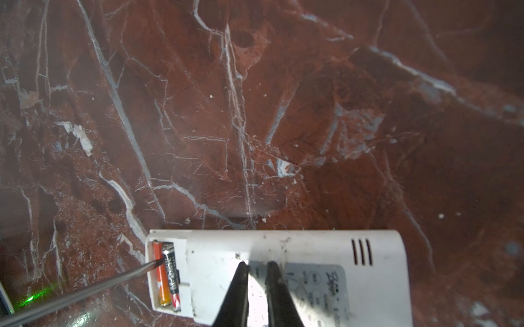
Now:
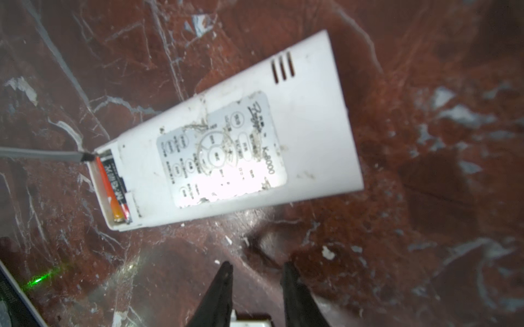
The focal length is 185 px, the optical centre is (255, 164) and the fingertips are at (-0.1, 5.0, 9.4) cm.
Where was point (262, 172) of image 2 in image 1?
[329, 325]
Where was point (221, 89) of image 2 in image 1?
[303, 247]
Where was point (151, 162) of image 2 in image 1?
[219, 277]
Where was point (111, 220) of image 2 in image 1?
[157, 303]
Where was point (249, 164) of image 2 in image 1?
[319, 316]
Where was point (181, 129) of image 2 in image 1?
[257, 263]
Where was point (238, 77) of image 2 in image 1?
[319, 240]
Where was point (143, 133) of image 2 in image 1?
[217, 249]
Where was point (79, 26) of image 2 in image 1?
[159, 113]
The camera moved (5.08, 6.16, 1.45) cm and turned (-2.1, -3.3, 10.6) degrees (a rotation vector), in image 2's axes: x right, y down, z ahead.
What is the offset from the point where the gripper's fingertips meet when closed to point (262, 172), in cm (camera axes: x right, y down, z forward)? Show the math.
In image 1: (329, 325)
Lens distortion: small
Corrected for the turn = (329, 325) rotated by (2.1, 3.3, -10.6) degrees = (367, 301)
Shift in y = 301 − 172 = 129 px
Pixels from centre = 301 − 164 = 137 px
Depth = (focal length × move down − pixels from centre × move ahead) / shift = (185 × 6.16 − 137 × 1.45) / 129 = (1139.6 − 198.65) / 129 = 940.95 / 129 = 7.3 cm
Right of the camera = (x − centre x) × depth / focal length = (262 − 255) × 7.3 / 185 = 0.3 cm
Down from the camera = (y − centre y) × depth / focal length = (172 − 164) × 7.3 / 185 = 0.3 cm
Offset = (right, down, depth) − fingertips = (0.3, 0.3, 7.3) − (-0.1, 5.0, 9.4) = (0.4, -4.7, -2.1) cm
Between the fingers? no
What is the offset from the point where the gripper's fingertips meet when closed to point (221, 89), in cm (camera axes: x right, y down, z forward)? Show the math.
In image 1: (303, 247)
Lens distortion: small
Corrected for the turn = (303, 247) rotated by (2.1, 3.3, -10.6) degrees = (328, 229)
Shift in y = 229 − 89 = 140 px
Pixels from centre = 229 − 164 = 65 px
Depth = (focal length × move down − pixels from centre × move ahead) / shift = (185 × 6.16 − 65 × 1.45) / 140 = (1139.6 − 94.25) / 140 = 1045.35 / 140 = 7.5 cm
Right of the camera = (x − centre x) × depth / focal length = (221 − 255) × 7.5 / 185 = -1.4 cm
Down from the camera = (y − centre y) × depth / focal length = (89 − 164) × 7.5 / 185 = -3.0 cm
Offset = (right, down, depth) − fingertips = (-1.4, -3.0, 7.5) − (-0.1, 5.0, 9.4) = (-1.3, -8.0, -1.9) cm
Between the fingers? no
